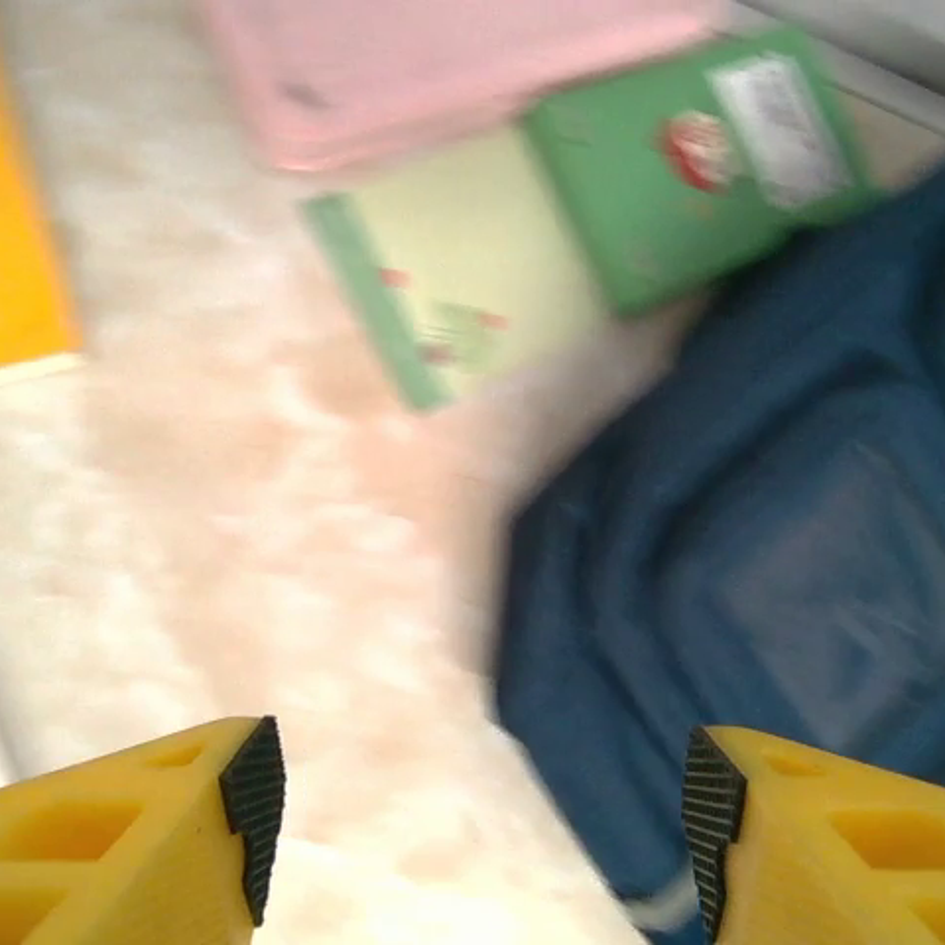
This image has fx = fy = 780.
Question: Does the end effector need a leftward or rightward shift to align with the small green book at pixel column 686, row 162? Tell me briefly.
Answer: Right, that's it.

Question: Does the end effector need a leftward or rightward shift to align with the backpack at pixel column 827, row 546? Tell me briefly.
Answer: Right, that's it.

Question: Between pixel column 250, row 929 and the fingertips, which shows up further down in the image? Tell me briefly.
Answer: Pixel column 250, row 929 is further down in the image.

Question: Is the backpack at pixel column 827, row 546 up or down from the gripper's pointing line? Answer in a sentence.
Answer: In the gripper's own frame, pointing straight at the backpack at pixel column 827, row 546 requires the gripper to move down.

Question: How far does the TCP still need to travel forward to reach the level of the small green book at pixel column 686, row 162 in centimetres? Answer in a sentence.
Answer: It's 27.6 cm.

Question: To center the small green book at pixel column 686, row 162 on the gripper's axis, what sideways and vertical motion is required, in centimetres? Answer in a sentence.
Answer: You'd move 8.3 cm to the right and 5.0 cm up.

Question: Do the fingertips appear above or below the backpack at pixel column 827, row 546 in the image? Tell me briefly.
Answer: The fingertips appear below the backpack at pixel column 827, row 546 in the image.

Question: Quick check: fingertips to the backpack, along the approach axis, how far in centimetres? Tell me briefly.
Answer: 14.6 cm.

